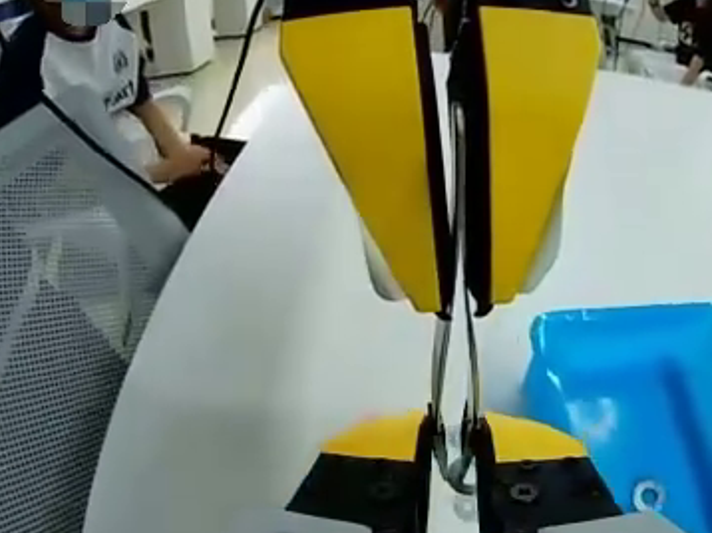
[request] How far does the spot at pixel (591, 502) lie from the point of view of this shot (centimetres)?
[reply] I'd say 6.0 centimetres.
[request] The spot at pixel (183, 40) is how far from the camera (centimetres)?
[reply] Roughly 282.5 centimetres.
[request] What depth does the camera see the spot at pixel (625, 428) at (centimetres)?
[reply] 18.7 centimetres, roughly.
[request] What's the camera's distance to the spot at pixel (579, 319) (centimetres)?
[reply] It's 18.7 centimetres away.
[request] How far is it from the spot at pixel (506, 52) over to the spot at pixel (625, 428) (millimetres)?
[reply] Looks like 220 millimetres.
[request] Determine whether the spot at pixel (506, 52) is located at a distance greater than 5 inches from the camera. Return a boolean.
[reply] false
